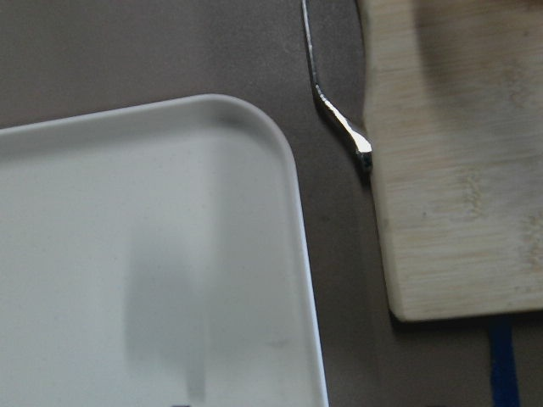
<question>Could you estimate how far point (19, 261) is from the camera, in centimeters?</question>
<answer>17.6 cm</answer>
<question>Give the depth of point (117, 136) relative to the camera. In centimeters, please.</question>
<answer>17.3 cm</answer>
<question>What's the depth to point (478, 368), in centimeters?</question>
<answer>15.3 cm</answer>
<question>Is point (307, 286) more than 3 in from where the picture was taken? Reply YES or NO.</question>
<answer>YES</answer>
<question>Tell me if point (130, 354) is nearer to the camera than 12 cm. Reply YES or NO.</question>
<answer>NO</answer>
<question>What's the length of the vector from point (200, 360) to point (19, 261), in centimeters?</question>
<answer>9.3 cm</answer>
